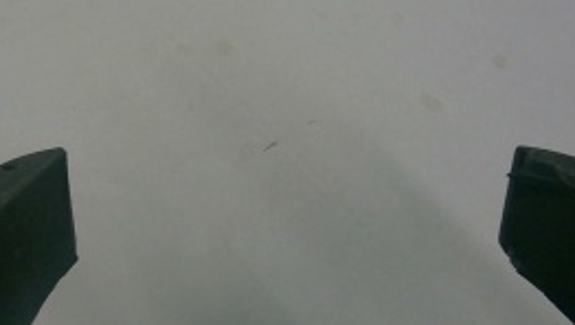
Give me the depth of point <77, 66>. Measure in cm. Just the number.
18.7
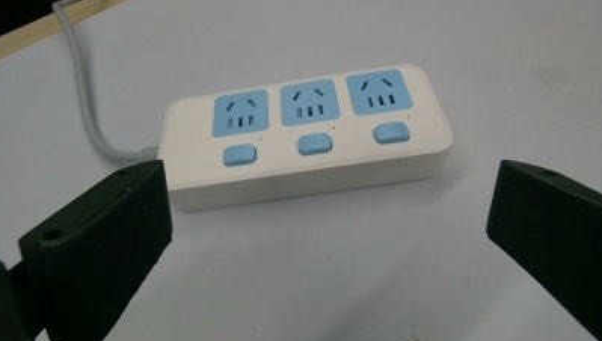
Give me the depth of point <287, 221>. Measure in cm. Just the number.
19.1
